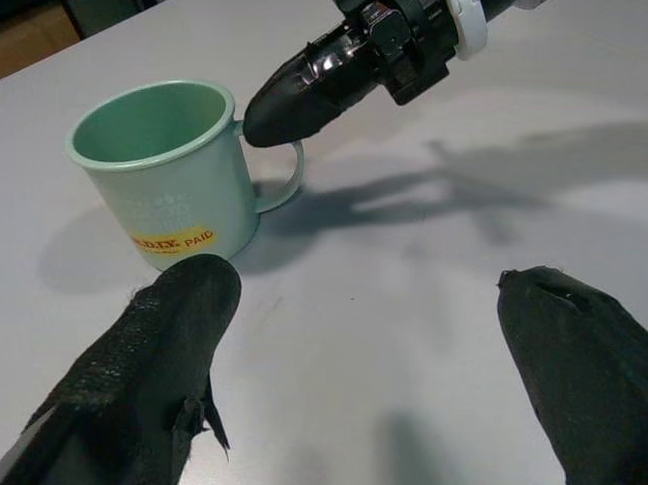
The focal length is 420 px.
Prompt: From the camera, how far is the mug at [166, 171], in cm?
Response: Roughly 19.7 cm.

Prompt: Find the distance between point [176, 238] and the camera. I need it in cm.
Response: Point [176, 238] sits about 22.9 cm away.

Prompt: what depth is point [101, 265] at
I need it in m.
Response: Roughly 0.260 m from the viewpoint.

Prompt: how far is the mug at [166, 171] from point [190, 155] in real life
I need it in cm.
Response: Somewhere around 1.4 cm.

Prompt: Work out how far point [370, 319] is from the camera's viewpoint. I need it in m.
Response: Approximately 0.219 m.

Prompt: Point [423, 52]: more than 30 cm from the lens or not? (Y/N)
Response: N

